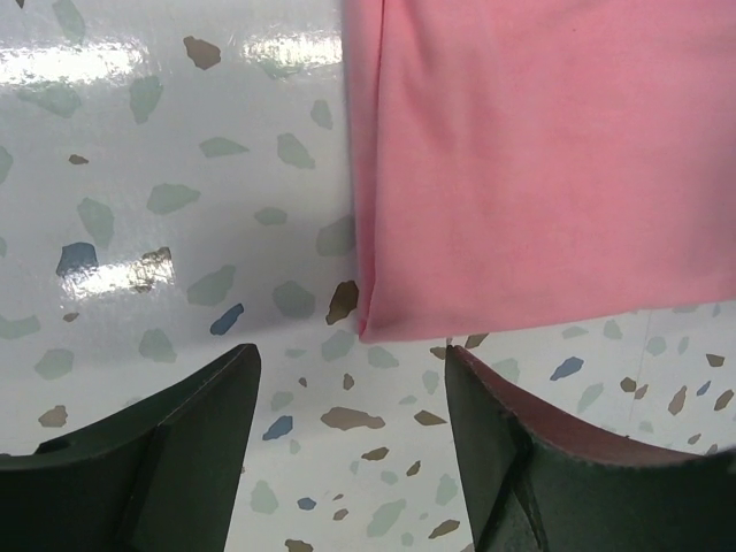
| proximity winner the point at 401,71 vs the point at 651,217 | The point at 401,71. |
| depth at the point at 427,382 | 8.3 inches. |
| the point at 672,136 camera distance | 7.2 inches. |
| farther from lens, the point at 153,242 or the point at 312,351 | The point at 312,351. |
| camera depth of the point at 316,521 | 8.9 inches. |
| range the point at 651,217 to the point at 312,351 | 6.2 inches. |
| spatial distance the point at 427,382 to the point at 672,136 | 5.8 inches. |
| the point at 316,521 / the point at 153,242 distance | 6.3 inches. |
